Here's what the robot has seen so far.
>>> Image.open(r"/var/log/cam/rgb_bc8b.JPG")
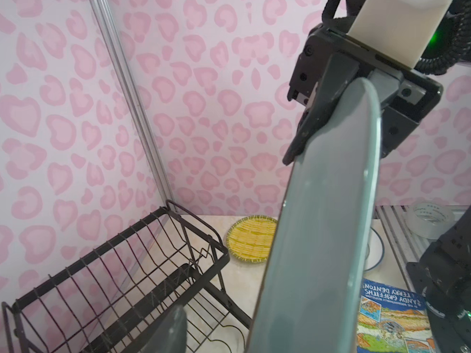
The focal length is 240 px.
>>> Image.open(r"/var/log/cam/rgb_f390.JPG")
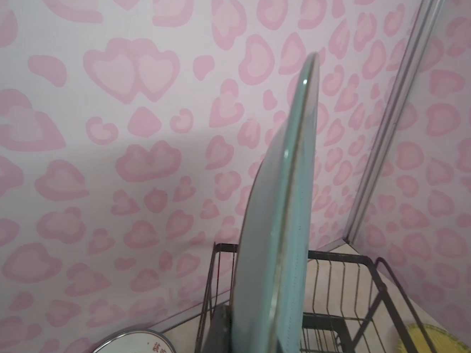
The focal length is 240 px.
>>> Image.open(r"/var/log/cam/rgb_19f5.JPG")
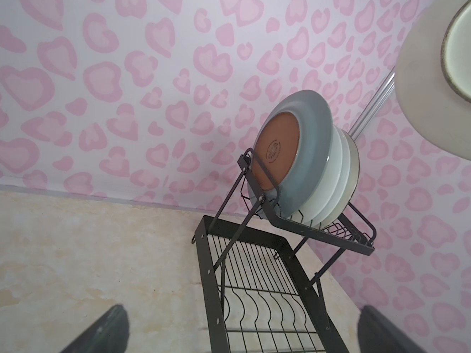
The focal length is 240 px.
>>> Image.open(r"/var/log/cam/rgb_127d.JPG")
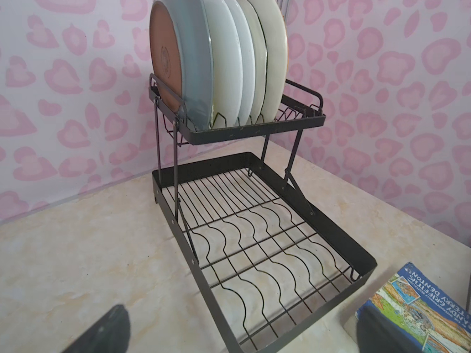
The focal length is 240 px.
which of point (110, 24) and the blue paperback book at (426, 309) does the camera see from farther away point (110, 24)
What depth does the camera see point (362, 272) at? 436 millimetres
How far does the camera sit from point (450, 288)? 463 millimetres
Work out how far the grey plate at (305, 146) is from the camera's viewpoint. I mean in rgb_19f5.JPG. 355 millimetres
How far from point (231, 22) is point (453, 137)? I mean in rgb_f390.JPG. 540 millimetres
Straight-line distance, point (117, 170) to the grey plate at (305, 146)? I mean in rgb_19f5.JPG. 449 millimetres
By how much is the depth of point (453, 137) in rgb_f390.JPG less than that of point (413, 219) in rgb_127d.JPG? 95 millimetres
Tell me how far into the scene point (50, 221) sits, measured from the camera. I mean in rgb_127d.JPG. 494 millimetres
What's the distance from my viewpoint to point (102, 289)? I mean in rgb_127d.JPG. 390 millimetres
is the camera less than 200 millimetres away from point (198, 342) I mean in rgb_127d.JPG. no
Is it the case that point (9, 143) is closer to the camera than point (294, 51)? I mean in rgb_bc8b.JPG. yes
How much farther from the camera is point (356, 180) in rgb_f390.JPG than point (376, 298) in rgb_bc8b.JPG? 209 millimetres
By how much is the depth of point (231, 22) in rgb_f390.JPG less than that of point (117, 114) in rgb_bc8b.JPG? 330 millimetres
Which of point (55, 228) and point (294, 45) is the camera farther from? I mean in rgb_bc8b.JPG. point (294, 45)
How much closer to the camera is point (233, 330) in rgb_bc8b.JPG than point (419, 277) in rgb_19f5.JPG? 190 millimetres
